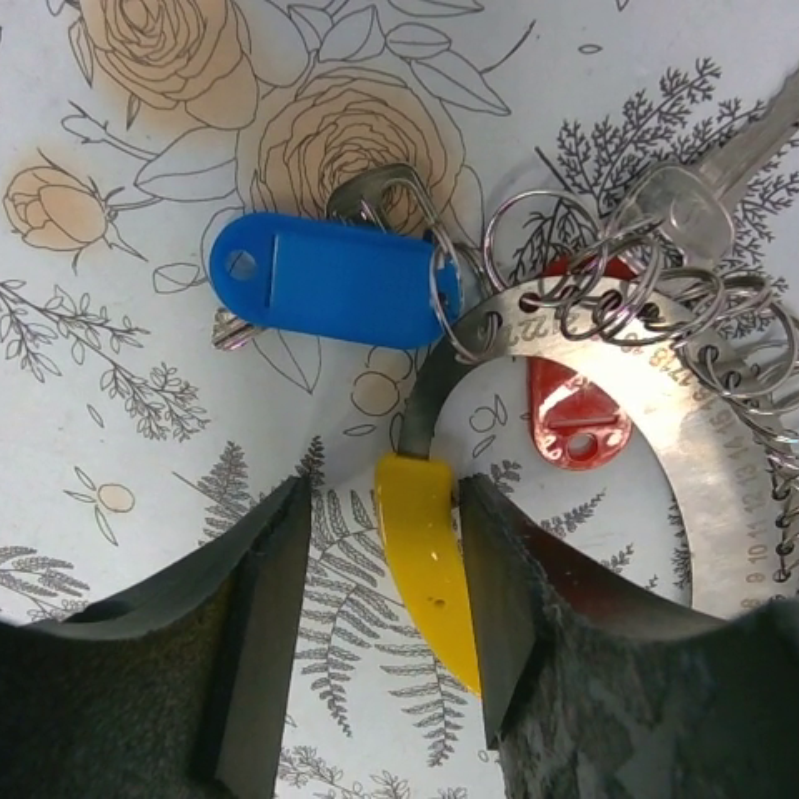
> Is the gap between the fingertips and the silver key seen at (696, 198) smaller than 1.4 inches?
No.
> Give the along-axis distance from the fingertip plane to the blue tag seen at (287, 273).
0.7 inches.
> Determine the axial distance between the fingertips and the red tag seen at (578, 425).
0.3 inches.
> Looking at the image, how far left or right of the fingertips is the blue tag seen at (287, 273)?
Left: 0.7 inches.
> I'm aiming for the red tag seen at (578, 425): left or right from here?
Right.
